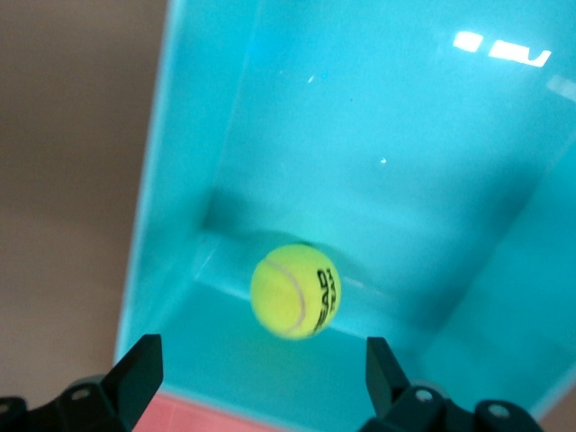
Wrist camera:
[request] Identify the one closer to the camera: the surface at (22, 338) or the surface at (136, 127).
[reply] The surface at (136, 127) is nearer the lens.
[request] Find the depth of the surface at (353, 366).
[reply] Looks like 11.0 inches.
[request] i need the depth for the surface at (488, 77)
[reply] It's about 8.5 inches away.
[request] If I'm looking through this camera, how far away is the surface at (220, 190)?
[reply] I'd estimate 10.4 inches.
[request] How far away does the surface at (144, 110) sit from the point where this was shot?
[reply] 9.6 inches, roughly.
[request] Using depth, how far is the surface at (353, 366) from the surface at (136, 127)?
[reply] Just about 9.7 inches.
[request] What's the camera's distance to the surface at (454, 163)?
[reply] The depth is 9.4 inches.
